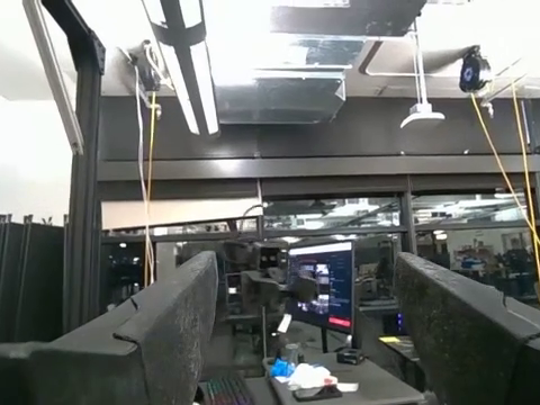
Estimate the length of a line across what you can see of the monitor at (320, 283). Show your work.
True size ~ 30.0 cm
Opposite edges: (319, 326), (321, 246)
Size in the image = sqrt((321 - 319)**2 + (326 - 246)**2) = 80 px
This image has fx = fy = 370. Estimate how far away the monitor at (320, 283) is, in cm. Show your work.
Distance from the camera = focal length * true size / size in the image = 370 * 30.0 / 80 = 138.8 cm
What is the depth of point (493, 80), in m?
3.648
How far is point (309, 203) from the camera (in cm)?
371.8
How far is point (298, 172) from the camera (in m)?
3.595
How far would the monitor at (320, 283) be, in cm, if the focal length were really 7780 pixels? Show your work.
Distance from the camera = focal length * true size / size in the image = 7780 * 30.0 / 80 = 2917.5 cm
